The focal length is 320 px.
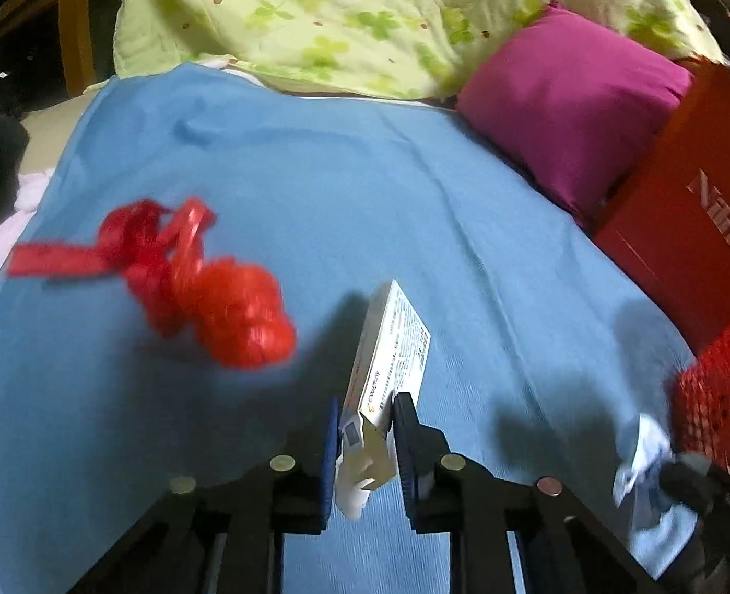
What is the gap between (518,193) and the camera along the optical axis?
36.7cm

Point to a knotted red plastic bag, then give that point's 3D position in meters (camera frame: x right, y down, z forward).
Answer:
(206,286), at (-0.092, -0.007, 0.170)

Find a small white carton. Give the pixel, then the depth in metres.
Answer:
[389,359], 0.140 metres

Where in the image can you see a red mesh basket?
(723,411)

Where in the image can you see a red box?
(692, 213)

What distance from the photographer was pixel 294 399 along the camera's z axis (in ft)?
0.567

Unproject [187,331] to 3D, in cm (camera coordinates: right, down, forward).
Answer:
(-11.7, 2.1, 18.7)

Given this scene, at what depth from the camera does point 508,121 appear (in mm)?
404

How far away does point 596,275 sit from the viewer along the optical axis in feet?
0.977

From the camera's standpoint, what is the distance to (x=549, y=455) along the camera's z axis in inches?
6.53

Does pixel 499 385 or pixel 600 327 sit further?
pixel 600 327

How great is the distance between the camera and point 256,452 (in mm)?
150

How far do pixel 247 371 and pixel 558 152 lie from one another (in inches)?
17.46

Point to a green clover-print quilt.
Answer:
(363, 19)

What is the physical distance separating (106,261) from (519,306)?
0.314 meters

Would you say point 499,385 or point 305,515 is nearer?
point 305,515

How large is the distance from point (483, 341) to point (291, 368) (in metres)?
0.132

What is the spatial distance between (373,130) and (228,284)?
1.083 ft

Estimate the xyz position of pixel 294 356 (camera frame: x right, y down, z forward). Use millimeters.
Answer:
(-43, 36, 188)

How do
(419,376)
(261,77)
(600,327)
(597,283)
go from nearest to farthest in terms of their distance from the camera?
1. (419,376)
2. (600,327)
3. (597,283)
4. (261,77)

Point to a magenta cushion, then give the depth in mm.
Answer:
(572,103), 301 mm

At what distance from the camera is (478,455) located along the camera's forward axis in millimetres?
164

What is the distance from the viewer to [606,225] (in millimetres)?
317
